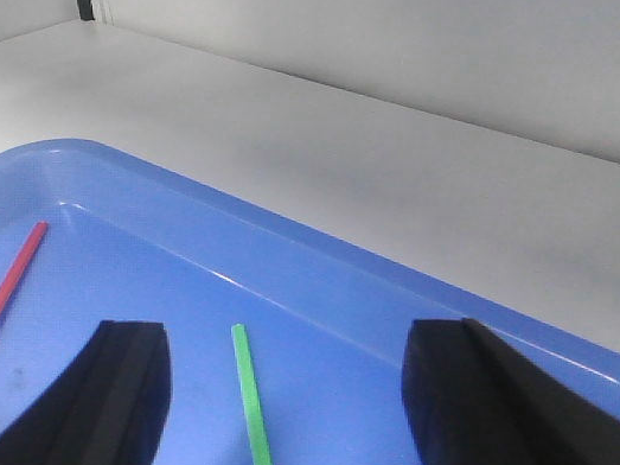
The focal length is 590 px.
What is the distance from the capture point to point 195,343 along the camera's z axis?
232 millimetres

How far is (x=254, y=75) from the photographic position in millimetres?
464

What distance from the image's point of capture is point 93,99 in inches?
16.79

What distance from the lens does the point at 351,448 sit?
198mm

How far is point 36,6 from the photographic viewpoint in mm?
545

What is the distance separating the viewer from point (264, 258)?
9.76 inches

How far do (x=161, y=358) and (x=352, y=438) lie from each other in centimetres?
10.8

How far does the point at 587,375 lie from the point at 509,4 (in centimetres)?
24.4

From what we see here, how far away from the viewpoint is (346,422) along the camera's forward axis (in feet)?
0.674

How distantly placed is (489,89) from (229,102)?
179 mm

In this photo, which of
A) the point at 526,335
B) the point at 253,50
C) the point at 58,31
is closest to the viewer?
the point at 526,335

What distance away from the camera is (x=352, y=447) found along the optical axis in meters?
0.198

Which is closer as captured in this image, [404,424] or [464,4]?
[404,424]

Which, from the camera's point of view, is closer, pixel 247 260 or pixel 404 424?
pixel 404 424

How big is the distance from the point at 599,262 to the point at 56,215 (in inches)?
10.48

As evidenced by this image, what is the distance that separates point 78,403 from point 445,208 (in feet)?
0.821

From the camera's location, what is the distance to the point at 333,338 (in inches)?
9.26

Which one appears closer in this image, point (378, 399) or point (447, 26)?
point (378, 399)

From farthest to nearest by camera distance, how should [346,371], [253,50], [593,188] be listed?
[253,50], [593,188], [346,371]

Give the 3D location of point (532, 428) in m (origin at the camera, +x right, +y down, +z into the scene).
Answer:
(0.031, 0.027, 0.084)

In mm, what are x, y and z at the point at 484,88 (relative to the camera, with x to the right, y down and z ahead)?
(113, -94, 384)

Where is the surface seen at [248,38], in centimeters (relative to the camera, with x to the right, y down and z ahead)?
(-5.1, -16.2, 48.1)

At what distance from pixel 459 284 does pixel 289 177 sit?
0.120m
